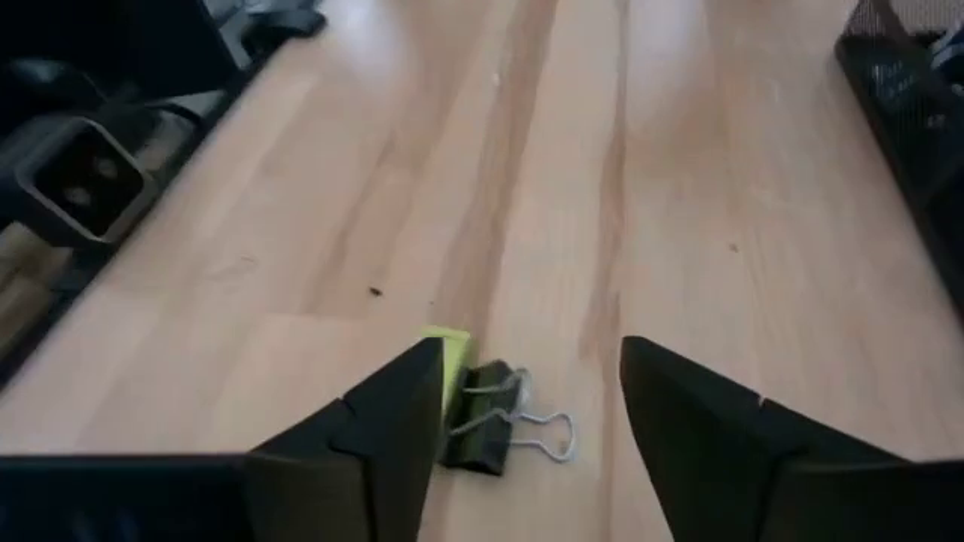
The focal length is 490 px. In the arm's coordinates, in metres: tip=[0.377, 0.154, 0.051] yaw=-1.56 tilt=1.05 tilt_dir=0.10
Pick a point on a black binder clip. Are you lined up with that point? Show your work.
Black binder clip: pixel (490, 404)
Spot straight below the gripper: (545, 445)
Offset right in the image ~ -0.016 m
Offset up in the image ~ 0.011 m
Image right, in the arm's axes = (cos(yaw), sin(yaw)) = (cos(-1.56), sin(-1.56)) = (0.011, -1.000)
Image up, in the arm's axes = (-sin(yaw), cos(yaw)) = (1.000, 0.011)
Move = offset right * image right + offset up * image up = -0.016 * (0.011, -1.000) + 0.011 * (1.000, 0.011) = (0.011, 0.016) m
New position = tip + move = (0.377, 0.154) + (0.011, 0.016) = (0.388, 0.170) m
Distance to move = sqrt(0.011**2 + 0.016**2) = 0.019 m
Lined up (within 0.02 m)? 0.019 < 0.02, so yes
